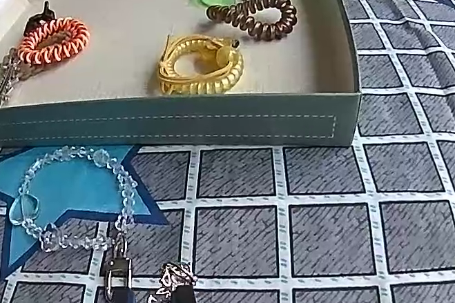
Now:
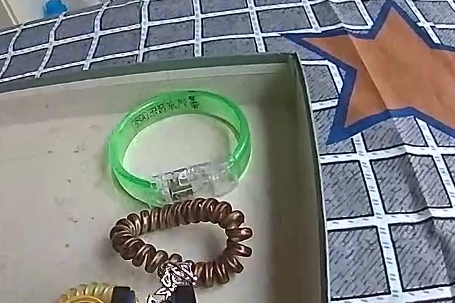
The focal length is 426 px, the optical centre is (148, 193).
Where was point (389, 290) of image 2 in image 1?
[385, 48]
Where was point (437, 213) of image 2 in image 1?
[411, 20]
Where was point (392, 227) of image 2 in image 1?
[382, 24]
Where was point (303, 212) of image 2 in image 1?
[326, 5]
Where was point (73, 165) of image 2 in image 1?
out of view
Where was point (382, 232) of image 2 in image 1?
[376, 25]
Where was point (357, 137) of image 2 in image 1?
out of view
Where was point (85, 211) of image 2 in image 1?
[180, 16]
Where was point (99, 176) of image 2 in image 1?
[187, 1]
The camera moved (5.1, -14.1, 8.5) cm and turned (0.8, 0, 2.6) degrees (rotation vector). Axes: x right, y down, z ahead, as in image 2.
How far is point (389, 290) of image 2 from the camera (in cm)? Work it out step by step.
Same point in image 1: (385, 48)
Lens distortion: too large to triangulate
Estimated depth: about 15.4 cm
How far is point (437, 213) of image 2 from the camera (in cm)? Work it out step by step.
Same point in image 1: (411, 20)
Lens distortion: too large to triangulate
Estimated depth: about 16.4 cm
